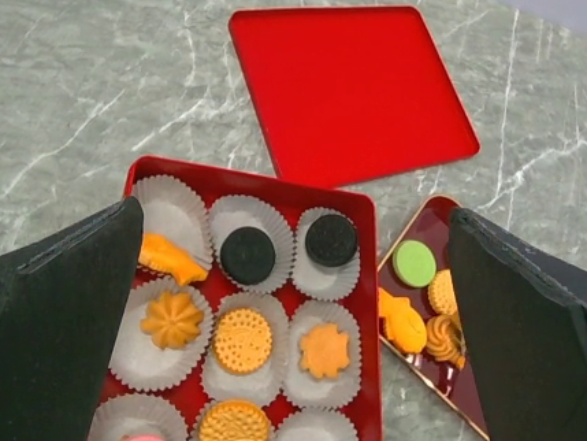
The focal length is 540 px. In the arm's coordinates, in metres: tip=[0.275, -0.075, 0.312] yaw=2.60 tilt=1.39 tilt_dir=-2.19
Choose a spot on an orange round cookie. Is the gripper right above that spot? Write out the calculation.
Orange round cookie: at (236, 426)
Going straight down, the gripper lands at: (138, 349)
Error right in the picture ~ 0.071 m
Error up in the picture ~ -0.048 m
Picture right, in the arm's axes = (cos(yaw), sin(yaw)) = (cos(2.60), sin(2.60)) = (-0.857, 0.516)
Picture up, in the arm's axes = (-sin(yaw), cos(yaw)) = (-0.516, -0.857)
Move = error right * picture right + error up * picture up = 0.071 * (-0.857, 0.516) + (-0.048) * (-0.516, -0.857) = (-0.036, 0.078) m
New position = tip + move = (0.275, -0.075) + (-0.036, 0.078) = (0.239, 0.003) m
Length of the move = sqrt((-0.036)**2 + 0.078**2) = 0.086 m
Lined up (within 0.02 m)? 0.086 >= 0.02, so no
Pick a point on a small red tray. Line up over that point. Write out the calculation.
Small red tray: at (454, 385)
Going straight down, the gripper lands at: (138, 349)
Error right in the picture ~ 0.277 m
Error up in the picture ~ -0.011 m
Picture right, in the arm's axes = (cos(yaw), sin(yaw)) = (cos(2.60), sin(2.60)) = (-0.857, 0.516)
Picture up, in the arm's axes = (-sin(yaw), cos(yaw)) = (-0.516, -0.857)
Move = error right * picture right + error up * picture up = 0.277 * (-0.857, 0.516) + (-0.011) * (-0.516, -0.857) = (-0.232, 0.152) m
New position = tip + move = (0.275, -0.075) + (-0.232, 0.152) = (0.043, 0.077) m
Length of the move = sqrt((-0.232)**2 + 0.152**2) = 0.277 m
Lined up to begin with (within 0.02 m)? 0.277 >= 0.02, so no
